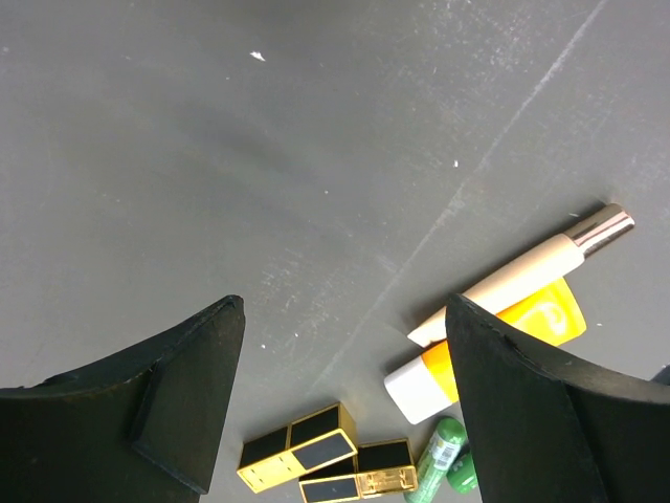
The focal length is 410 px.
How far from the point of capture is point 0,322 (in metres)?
0.23

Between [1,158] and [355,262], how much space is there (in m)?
0.18

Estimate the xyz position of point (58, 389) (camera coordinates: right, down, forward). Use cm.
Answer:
(-4.7, 2.3, 6.7)

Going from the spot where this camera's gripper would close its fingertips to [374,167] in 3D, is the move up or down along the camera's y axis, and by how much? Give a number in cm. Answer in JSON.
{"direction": "up", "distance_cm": 6.2}

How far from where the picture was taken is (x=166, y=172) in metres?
0.20

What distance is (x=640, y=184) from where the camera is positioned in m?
0.21

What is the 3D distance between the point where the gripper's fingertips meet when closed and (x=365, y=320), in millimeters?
92

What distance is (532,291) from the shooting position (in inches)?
8.53

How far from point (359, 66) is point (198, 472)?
170 mm

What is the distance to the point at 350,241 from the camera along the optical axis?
0.719 feet

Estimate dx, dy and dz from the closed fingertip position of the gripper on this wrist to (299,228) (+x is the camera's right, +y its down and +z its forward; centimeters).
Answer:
(-2.2, -3.1, 6.7)

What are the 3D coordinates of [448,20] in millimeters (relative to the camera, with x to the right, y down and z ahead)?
(48, -103, 180)

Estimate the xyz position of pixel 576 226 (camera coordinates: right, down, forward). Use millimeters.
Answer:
(123, -13, 211)

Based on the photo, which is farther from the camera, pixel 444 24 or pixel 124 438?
pixel 444 24

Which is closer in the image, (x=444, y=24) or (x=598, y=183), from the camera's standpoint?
(x=444, y=24)

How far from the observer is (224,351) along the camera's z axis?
127mm

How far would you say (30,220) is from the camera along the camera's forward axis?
210 millimetres

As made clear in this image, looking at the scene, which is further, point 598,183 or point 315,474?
point 315,474

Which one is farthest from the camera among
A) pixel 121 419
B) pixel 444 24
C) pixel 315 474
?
pixel 315 474

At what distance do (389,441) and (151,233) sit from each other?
0.658 feet

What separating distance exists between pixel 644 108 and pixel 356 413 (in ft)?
0.76

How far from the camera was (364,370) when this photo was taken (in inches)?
9.91

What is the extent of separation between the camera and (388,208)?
213 millimetres

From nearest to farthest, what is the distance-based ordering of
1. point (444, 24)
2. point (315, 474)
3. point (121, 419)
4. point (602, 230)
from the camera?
point (121, 419) < point (444, 24) < point (602, 230) < point (315, 474)

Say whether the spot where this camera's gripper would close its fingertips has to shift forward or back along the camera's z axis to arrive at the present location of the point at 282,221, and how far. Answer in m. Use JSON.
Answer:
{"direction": "forward", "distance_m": 0.065}

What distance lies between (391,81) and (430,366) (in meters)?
0.15

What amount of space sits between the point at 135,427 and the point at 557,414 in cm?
7.6
